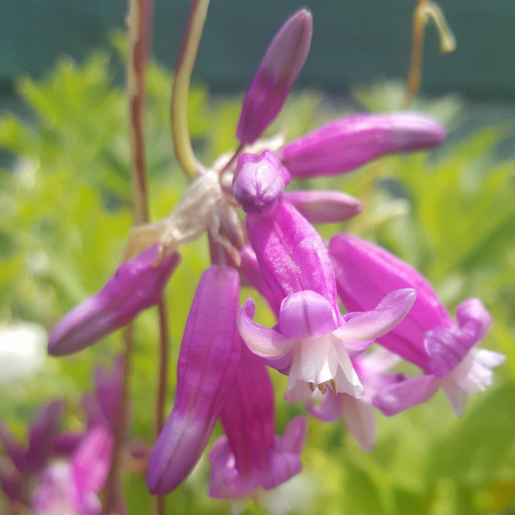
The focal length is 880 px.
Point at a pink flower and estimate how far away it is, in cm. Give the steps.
Pixel: (417, 328)
Edges: (337, 235), (474, 393)
Apparent size = sqrt((474 - 337)^2 + (393 - 235)^2) = 209 px
Physical size ≈ 2.3 cm
Distance from the camera = focal length * physical size / apparent size = 880 * 2.3 / 209 = 9.7 cm
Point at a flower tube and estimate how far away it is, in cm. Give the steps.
Pixel: (199, 379)
Edges: (167, 492), (230, 268)
Apparent size = sqrt((230 - 167)^2 + (492 - 268)^2) = 233 px
Physical size ≈ 2.5 cm
Distance from the camera = focal length * physical size / apparent size = 880 * 2.5 / 233 = 9.4 cm
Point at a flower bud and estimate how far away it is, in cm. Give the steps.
Pixel: (359, 142)
Edges: (282, 160), (440, 125)
Apparent size = sqrt((440 - 282)^2 + (160 - 125)^2) = 162 px
Physical size ≈ 1.9 cm
Distance from the camera = focal length * physical size / apparent size = 880 * 1.9 / 162 = 10.3 cm
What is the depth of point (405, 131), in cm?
10.6
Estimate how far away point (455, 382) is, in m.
0.097
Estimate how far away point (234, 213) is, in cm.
10.0
